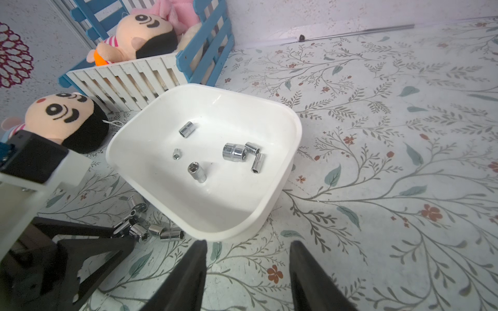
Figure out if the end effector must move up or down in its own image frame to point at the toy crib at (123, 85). up
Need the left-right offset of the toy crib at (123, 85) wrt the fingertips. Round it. left by 26 centimeters
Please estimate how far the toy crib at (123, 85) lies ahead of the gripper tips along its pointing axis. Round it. 33 centimeters
